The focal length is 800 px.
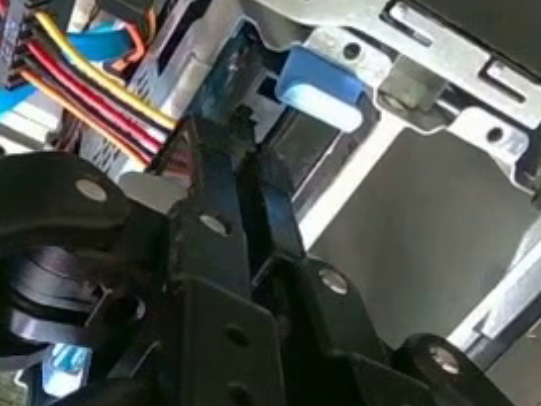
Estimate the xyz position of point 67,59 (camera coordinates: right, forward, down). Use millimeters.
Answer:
(-40, 156, -28)

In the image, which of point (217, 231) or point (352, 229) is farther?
point (352, 229)

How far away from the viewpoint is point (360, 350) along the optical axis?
11.6 centimetres

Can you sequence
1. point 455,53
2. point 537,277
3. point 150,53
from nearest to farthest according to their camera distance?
point 455,53 < point 537,277 < point 150,53

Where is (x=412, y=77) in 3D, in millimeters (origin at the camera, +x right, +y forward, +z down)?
(28, 164, -25)

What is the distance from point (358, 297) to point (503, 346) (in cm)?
6.1

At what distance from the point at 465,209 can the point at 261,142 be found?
3.00 inches

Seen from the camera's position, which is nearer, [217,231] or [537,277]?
[217,231]

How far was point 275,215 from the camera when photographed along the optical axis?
0.144 meters

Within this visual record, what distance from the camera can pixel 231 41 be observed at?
0.162 meters

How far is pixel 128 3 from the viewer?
0.430 feet

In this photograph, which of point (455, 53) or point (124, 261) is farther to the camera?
point (455, 53)

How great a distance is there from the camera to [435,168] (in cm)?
24.8

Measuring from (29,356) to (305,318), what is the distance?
0.135 ft

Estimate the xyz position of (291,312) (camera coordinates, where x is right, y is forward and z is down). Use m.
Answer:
(0.003, 0.127, 0.017)

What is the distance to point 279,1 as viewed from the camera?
135 mm

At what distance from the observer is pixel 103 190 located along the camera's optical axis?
0.381 ft

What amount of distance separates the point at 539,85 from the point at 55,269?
9.3cm

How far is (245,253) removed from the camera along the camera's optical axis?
12.3 cm

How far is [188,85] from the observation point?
6.50 inches

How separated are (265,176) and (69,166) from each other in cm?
4.8

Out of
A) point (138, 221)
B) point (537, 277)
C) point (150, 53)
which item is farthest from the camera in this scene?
point (150, 53)

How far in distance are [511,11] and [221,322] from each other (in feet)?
0.252
